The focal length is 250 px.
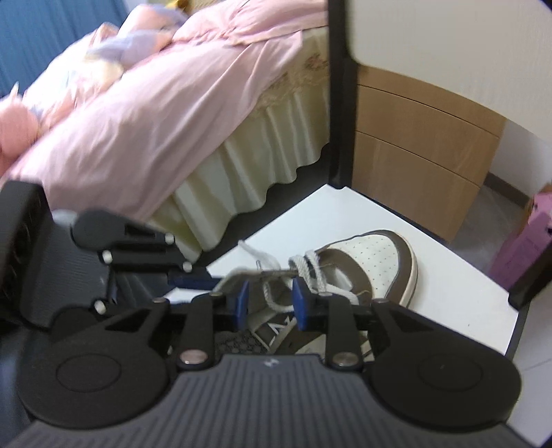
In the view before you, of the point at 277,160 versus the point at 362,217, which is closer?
the point at 362,217

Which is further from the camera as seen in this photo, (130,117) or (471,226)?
(471,226)

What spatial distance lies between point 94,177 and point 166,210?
0.608 ft

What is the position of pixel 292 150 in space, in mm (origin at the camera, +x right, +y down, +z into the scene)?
(66, -207, 721)

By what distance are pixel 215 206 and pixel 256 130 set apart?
0.214 meters

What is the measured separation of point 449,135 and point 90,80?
982 mm

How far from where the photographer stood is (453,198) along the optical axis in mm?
544

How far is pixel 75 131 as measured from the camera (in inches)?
14.70

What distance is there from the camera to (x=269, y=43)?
20.41 inches

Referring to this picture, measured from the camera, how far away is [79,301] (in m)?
0.137

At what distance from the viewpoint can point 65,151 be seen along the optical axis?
0.357m

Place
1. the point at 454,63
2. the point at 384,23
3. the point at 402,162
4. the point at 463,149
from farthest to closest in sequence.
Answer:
the point at 402,162, the point at 463,149, the point at 384,23, the point at 454,63

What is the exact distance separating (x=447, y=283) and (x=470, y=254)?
1.940 ft

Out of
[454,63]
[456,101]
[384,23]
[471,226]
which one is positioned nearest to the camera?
[454,63]

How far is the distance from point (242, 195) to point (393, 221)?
0.428 metres

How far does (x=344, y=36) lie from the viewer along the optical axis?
0.218m

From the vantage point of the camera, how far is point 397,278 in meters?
0.211

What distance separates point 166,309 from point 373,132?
2.238ft

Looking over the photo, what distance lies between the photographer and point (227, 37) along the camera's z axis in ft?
1.706

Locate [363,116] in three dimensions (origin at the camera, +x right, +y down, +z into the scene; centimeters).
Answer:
(25.1, -27.8, 61.1)

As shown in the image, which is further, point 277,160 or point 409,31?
point 277,160

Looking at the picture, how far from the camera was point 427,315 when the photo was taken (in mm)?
224

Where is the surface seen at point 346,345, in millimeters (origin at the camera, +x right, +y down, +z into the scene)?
(21, 33, 62)
